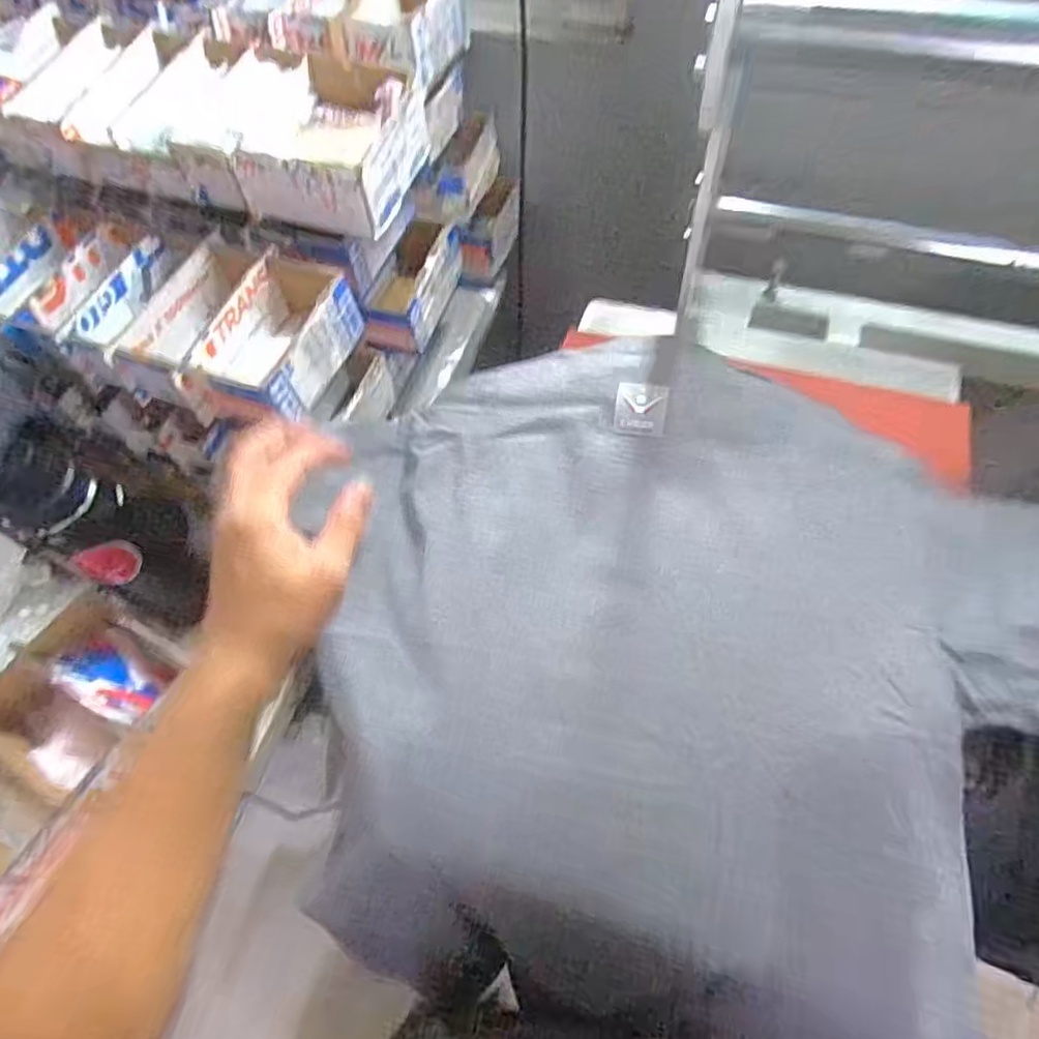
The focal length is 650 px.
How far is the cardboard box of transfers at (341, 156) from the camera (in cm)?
66.2
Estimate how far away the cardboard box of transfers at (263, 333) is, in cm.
63.8
